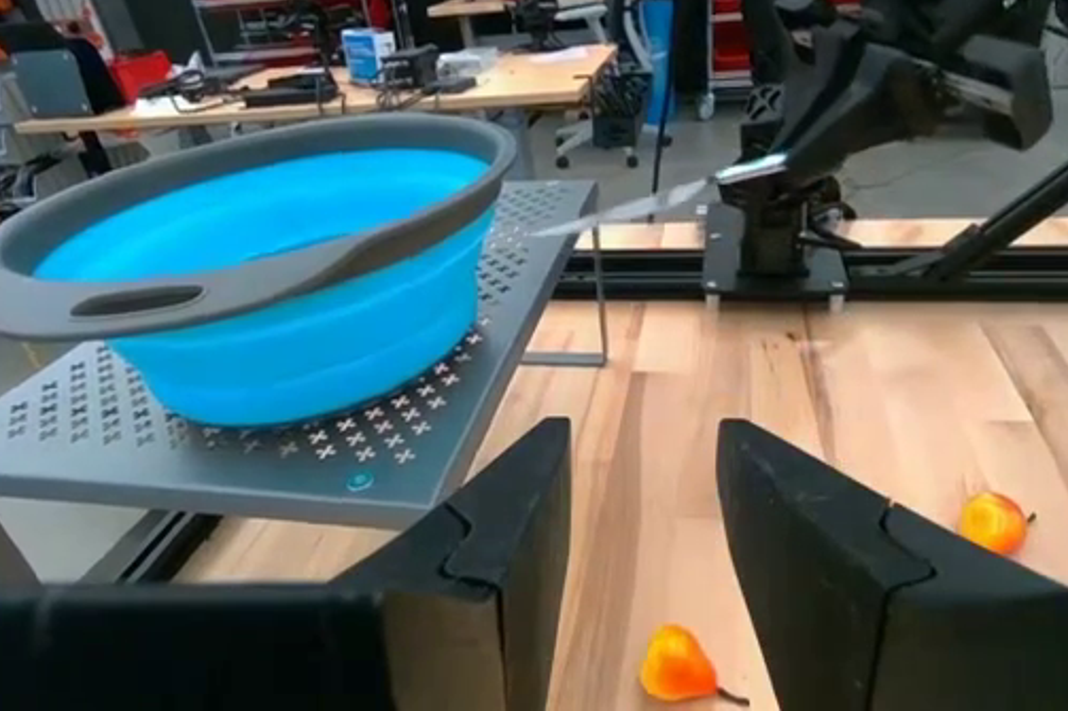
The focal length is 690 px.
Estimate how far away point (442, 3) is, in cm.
409.3
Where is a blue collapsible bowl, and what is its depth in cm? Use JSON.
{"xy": [274, 296], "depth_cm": 18.5}
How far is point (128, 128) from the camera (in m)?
2.036
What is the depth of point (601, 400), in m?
0.524
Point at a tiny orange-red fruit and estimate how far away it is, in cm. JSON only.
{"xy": [992, 527], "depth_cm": 36.1}
